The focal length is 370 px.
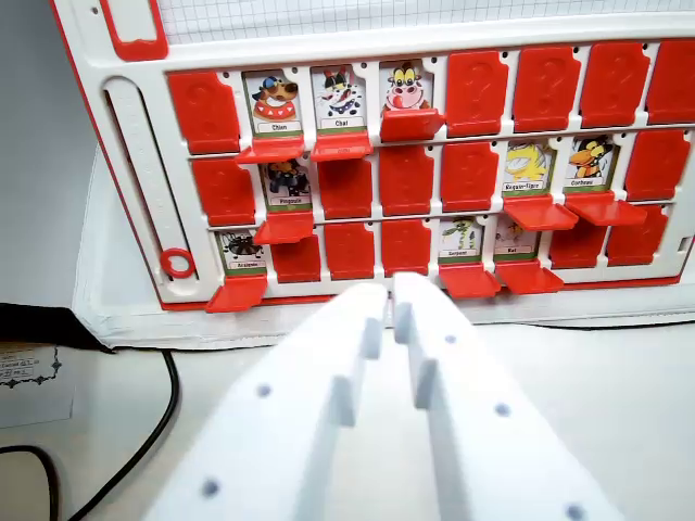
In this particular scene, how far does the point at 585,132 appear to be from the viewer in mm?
187

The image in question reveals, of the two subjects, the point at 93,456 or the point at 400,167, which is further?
the point at 93,456

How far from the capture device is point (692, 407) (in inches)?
8.63

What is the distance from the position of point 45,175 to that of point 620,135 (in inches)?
12.84

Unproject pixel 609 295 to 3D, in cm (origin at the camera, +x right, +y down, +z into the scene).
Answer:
(15.8, 3.0, 22.9)

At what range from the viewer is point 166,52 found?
169 millimetres

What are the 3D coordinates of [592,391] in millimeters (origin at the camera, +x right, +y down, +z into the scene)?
(145, 87, 226)

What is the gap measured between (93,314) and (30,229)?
63mm

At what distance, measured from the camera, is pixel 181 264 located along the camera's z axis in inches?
8.74

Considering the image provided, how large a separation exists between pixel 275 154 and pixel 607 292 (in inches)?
8.31

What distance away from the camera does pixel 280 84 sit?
180mm

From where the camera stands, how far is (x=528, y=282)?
0.682ft

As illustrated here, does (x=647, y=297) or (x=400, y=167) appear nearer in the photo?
(x=400, y=167)

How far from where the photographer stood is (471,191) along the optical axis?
0.654 feet

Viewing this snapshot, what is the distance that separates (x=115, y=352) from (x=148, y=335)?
0.031m

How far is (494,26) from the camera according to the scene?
167 mm

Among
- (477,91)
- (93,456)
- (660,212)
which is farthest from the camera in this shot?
(93,456)
